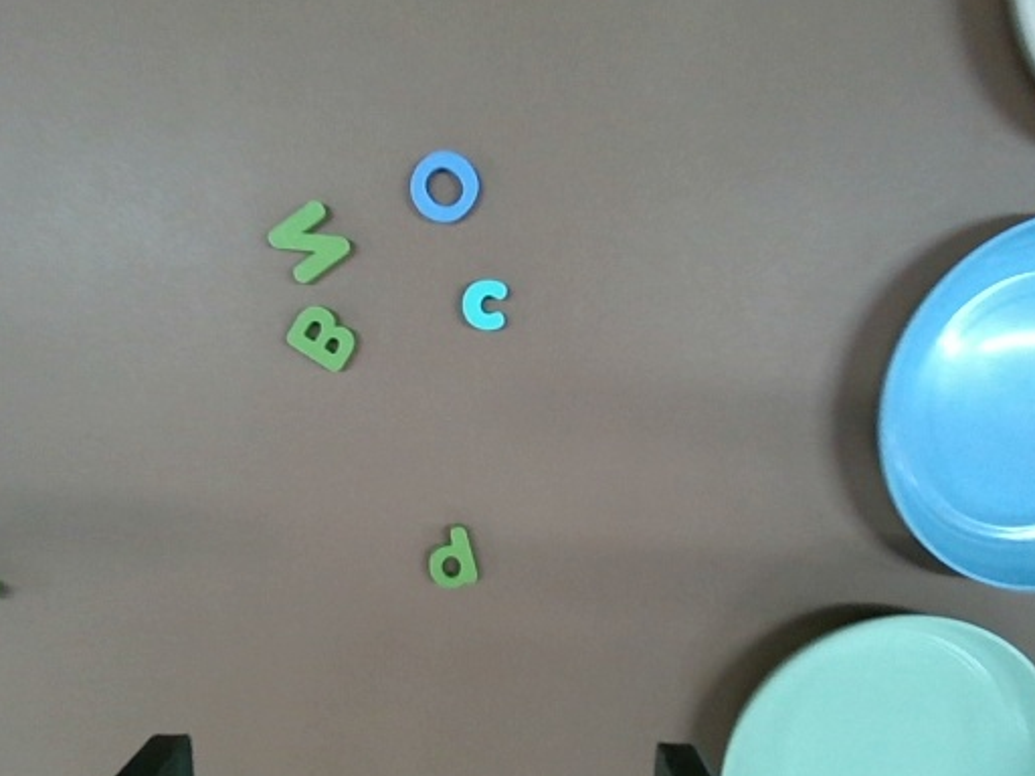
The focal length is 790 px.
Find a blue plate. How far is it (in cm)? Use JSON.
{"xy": [999, 384], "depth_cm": 42.3}
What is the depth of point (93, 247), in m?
0.39
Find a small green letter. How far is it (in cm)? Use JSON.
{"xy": [316, 334], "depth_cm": 40.7}
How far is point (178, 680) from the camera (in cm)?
44.6
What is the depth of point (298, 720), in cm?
45.6
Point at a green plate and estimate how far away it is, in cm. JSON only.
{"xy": [900, 748], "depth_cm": 47.3}
